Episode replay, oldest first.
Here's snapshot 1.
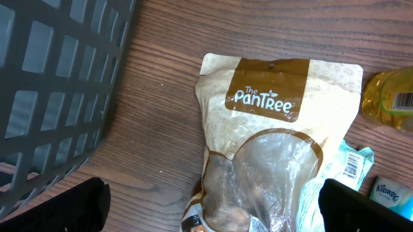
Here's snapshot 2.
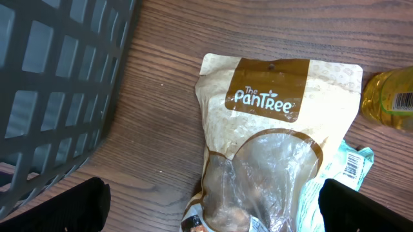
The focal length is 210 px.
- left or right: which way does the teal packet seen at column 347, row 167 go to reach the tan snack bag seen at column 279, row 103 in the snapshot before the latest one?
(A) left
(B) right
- A
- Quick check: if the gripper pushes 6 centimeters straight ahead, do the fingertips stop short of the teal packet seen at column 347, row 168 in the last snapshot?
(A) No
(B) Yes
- B
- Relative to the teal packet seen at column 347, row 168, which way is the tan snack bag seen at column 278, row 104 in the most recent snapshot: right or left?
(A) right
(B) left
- B
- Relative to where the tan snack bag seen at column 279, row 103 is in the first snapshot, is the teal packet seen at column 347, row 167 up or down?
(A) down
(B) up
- A
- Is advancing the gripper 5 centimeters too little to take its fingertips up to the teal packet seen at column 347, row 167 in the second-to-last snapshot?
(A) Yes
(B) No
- A
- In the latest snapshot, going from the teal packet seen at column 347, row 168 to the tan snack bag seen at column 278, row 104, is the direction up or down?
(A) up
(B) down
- A
